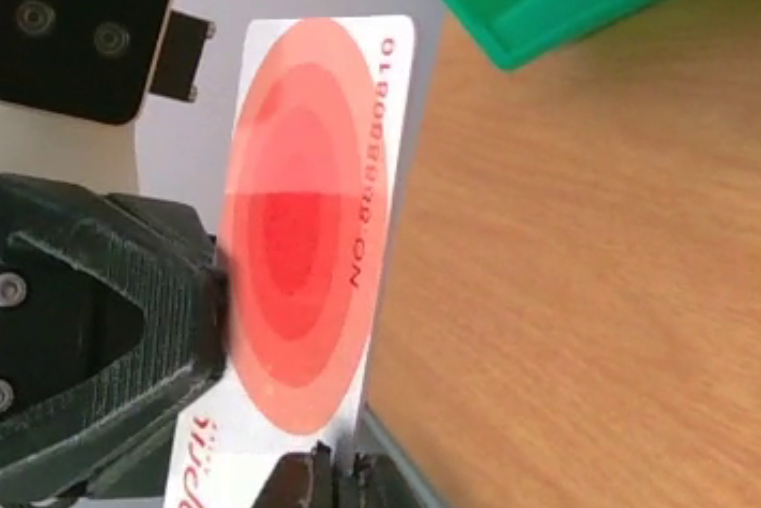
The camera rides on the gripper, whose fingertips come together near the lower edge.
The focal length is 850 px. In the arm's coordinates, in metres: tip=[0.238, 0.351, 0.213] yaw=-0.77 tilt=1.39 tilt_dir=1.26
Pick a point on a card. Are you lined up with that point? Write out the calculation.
Card: pixel (324, 82)
Spot straight below the gripper: right of the picture
Gap right in the picture ~ 0.015 m (measured parallel to the ground, though from here the point appears left of the landing spot)
Gap up in the picture ~ 0.049 m
Picture right, in the arm's axes = (cos(yaw), sin(yaw)) = (cos(-0.77), sin(-0.77)) = (0.718, -0.696)
Picture up, in the arm's axes = (-sin(yaw), cos(yaw)) = (0.696, 0.718)
Move = gap right * picture right + gap up * picture up = 0.015 * (0.718, -0.696) + 0.049 * (0.696, 0.718) = (0.045, 0.025) m
Goal = tip + move = (0.238, 0.351) + (0.045, 0.025) = (0.283, 0.376) m
Distance to move = sqrt(0.045**2 + 0.025**2) = 0.051 m
Lined up (within 0.02 m)? 0.051 >= 0.02, so no
